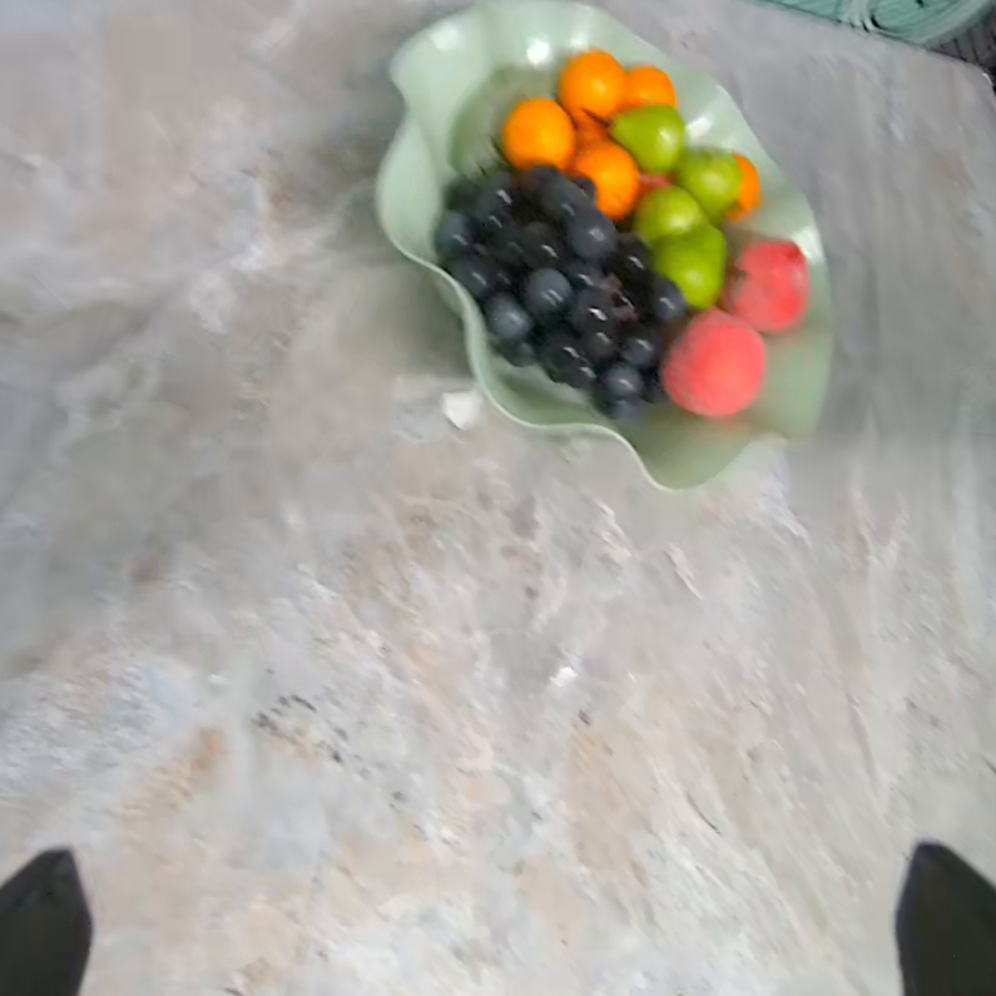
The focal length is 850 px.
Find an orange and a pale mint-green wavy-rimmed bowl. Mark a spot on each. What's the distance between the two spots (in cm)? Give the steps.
Orange: pixel (606, 164), depth ≈ 38.4 cm
Pale mint-green wavy-rimmed bowl: pixel (490, 54), depth ≈ 38.4 cm
Difference in the image plane ≈ 7.1 cm
Depth difference = 38.4 - 38.4 = 0.0 cm
Straight-line distance = √(difference in the image plane² + depth difference²) = √(7.1² + 0.0²) = 7.1 cm
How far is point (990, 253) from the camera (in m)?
0.614
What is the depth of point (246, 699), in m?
0.283
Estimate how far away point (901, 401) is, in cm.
49.9
